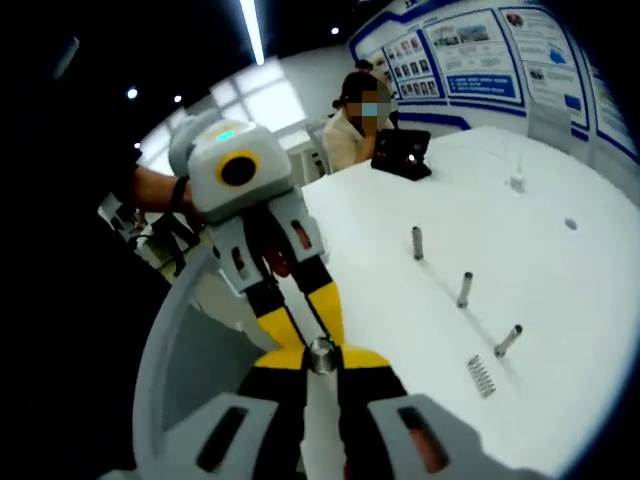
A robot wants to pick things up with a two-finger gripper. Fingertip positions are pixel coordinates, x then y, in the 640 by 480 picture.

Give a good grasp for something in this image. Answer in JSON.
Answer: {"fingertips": [[408, 256], [425, 234]]}

